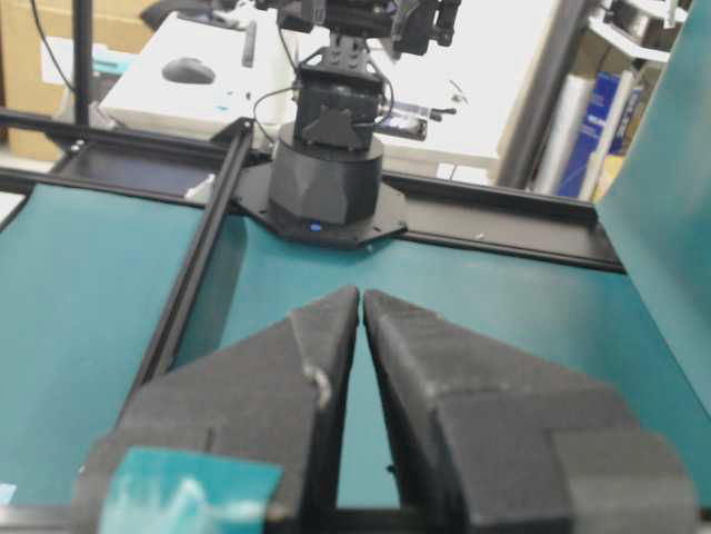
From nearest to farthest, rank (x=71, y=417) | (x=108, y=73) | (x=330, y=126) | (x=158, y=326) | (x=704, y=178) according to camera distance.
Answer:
(x=71, y=417), (x=158, y=326), (x=704, y=178), (x=330, y=126), (x=108, y=73)

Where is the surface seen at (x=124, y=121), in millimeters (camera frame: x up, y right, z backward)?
(240, -349, -1116)

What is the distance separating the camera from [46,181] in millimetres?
803

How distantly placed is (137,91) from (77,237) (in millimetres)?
529

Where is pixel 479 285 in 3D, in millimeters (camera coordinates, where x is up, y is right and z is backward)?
(-9, 137, -772)

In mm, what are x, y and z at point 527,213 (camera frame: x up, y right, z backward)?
(85, 233, -954)

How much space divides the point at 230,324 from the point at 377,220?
0.821 ft

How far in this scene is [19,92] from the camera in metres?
2.258

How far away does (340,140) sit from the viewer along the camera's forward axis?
74.9cm

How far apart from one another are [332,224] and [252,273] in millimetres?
120

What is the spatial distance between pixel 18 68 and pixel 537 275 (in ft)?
6.497

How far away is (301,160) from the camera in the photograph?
753 mm

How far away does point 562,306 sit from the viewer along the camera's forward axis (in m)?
0.764

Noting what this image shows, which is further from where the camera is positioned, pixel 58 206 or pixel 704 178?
pixel 58 206

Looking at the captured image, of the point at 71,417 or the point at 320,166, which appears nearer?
the point at 71,417

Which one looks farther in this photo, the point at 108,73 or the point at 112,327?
the point at 108,73

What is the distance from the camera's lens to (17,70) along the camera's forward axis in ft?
7.300

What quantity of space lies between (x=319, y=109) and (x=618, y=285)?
0.392 meters

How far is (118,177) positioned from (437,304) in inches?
16.24

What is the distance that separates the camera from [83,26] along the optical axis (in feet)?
3.557

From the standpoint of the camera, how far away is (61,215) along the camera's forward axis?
0.752 meters

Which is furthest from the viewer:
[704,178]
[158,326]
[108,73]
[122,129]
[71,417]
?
[108,73]

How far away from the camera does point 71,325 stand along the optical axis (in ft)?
1.979
